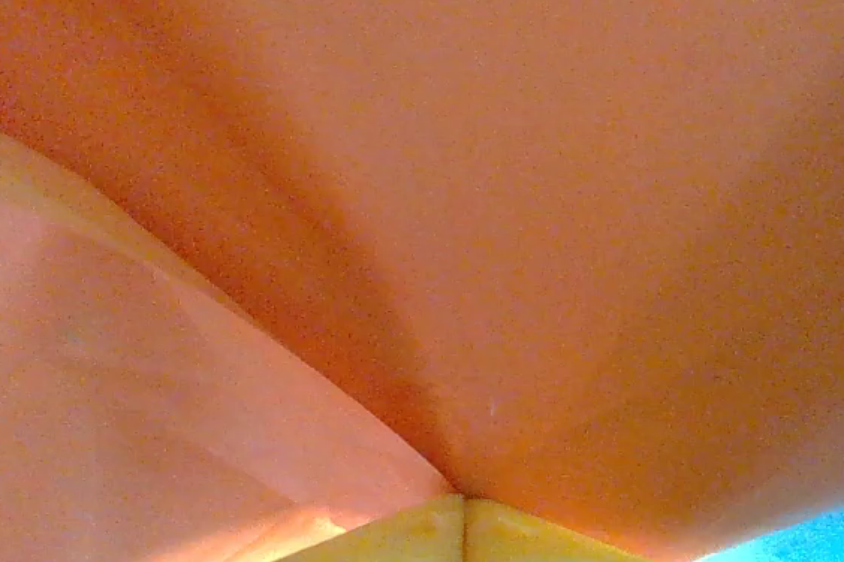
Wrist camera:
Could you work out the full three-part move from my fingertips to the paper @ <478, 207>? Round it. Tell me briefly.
To get to the paper @ <478, 207>: 0.00 m to the right, 0.05 m up and 0.01 m back.
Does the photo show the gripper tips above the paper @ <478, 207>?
No.
